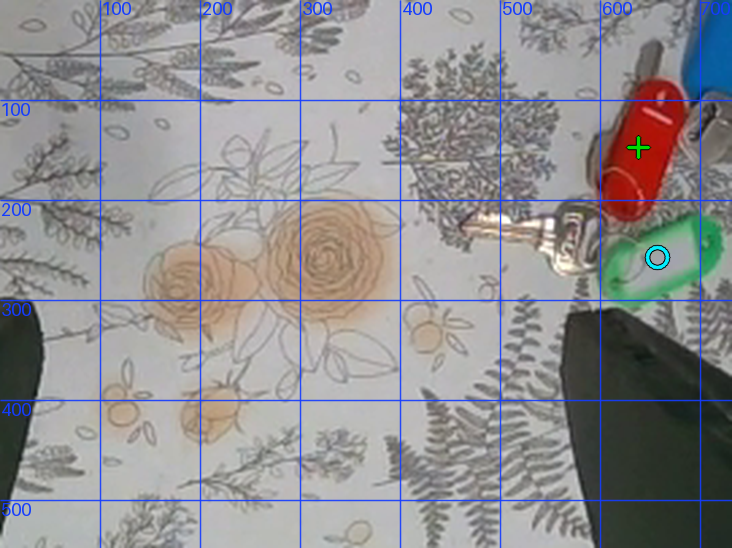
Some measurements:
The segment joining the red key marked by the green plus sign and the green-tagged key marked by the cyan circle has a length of 0.039 m.
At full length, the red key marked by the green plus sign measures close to 0.050 m.
